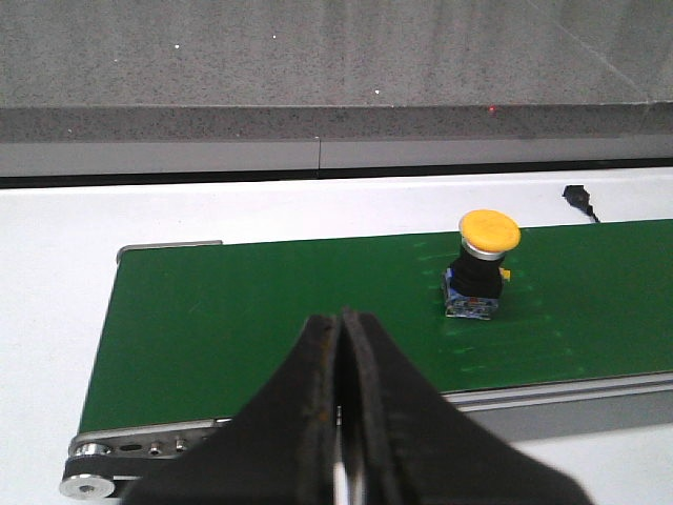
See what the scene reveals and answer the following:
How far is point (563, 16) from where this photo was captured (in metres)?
0.802

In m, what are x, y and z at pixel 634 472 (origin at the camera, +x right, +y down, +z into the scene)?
(0.202, 0.165, 0.352)

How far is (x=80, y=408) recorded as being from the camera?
372 mm

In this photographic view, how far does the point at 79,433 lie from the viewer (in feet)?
0.949

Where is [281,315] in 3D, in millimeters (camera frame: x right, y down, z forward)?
(-39, 60, 360)

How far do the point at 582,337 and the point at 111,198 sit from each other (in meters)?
0.466

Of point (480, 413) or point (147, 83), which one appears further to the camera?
point (147, 83)

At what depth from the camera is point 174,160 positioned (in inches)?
22.49

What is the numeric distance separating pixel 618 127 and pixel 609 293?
0.971 feet

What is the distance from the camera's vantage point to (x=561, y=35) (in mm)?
739

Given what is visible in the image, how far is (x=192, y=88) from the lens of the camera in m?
0.550

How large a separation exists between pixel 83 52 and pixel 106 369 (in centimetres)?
43.3

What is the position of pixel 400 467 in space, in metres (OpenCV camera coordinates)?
(0.007, 0.028, 0.062)

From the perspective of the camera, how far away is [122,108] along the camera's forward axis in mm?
514

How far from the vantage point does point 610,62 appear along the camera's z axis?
26.35 inches

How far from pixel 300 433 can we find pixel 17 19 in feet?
2.568

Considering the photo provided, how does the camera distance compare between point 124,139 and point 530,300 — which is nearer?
point 530,300

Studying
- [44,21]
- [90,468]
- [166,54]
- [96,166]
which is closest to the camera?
[90,468]

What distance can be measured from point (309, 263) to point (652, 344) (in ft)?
0.808

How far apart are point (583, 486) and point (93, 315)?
39.0 centimetres

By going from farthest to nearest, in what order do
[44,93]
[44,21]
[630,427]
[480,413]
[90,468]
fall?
1. [44,21]
2. [44,93]
3. [630,427]
4. [480,413]
5. [90,468]

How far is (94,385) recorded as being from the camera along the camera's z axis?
12.32 inches
